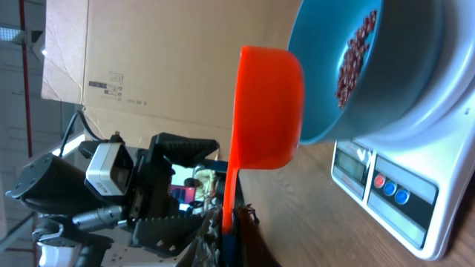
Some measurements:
How far left/right must the TCP travel to sit in line with the white scale at (403,167)?
right 14 cm
Estimate the straight-line distance from the gripper tips to the blue bowl at (404,39).
14 cm
Quick check: fingertips to the white scale at (403,167), along the approach axis, how far?
10 cm
